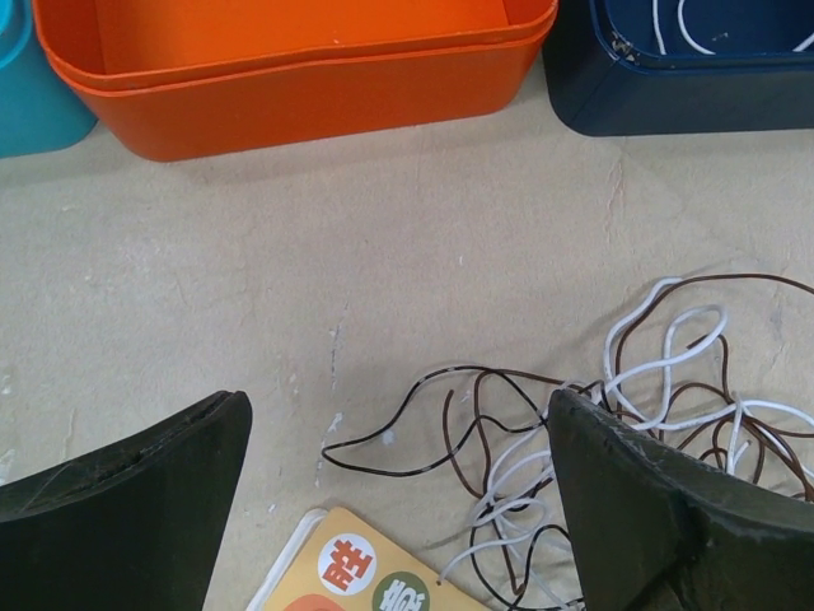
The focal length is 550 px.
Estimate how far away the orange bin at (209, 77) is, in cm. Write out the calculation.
Physical size ≈ 17.0 cm
Edges: (64, 80), (522, 80)
Size in the image = 522 − 64 = 458 px
Distance = focal length × physical size ÷ size in the image = 550 × 17.0 ÷ 458 = 20.4 cm
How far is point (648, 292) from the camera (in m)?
0.248
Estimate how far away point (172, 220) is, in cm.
23.0
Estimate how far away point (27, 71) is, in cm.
18.7
